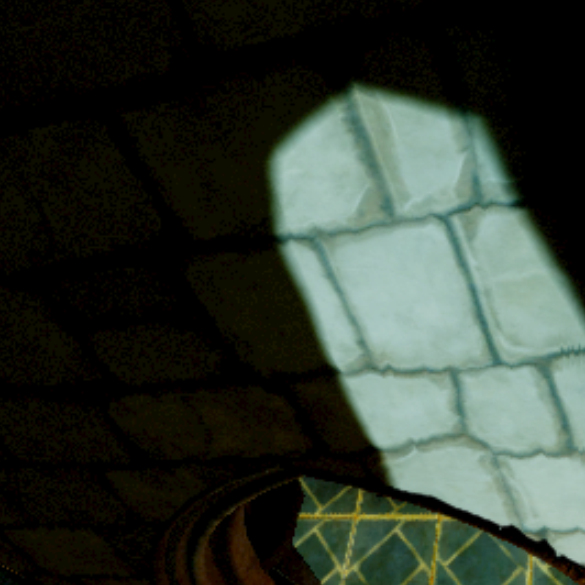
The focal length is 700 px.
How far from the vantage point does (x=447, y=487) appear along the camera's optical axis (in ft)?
7.86

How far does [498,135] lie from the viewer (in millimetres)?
1421

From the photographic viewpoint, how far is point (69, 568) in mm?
3746

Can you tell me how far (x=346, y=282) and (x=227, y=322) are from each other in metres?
0.42

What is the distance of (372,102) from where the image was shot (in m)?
1.45

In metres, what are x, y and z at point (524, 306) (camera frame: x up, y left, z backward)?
(-0.03, -0.59, -1.74)

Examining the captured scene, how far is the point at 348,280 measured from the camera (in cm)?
183

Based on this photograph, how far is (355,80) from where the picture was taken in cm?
144

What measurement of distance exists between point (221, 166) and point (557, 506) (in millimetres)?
1577

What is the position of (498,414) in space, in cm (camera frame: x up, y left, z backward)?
(-35, -61, -206)

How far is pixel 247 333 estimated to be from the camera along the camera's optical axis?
6.88 feet

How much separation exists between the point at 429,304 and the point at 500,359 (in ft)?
0.89

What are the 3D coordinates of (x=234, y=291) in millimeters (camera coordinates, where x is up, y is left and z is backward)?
(10, 152, -1992)

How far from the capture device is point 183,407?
8.12 ft

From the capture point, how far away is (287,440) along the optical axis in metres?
2.44
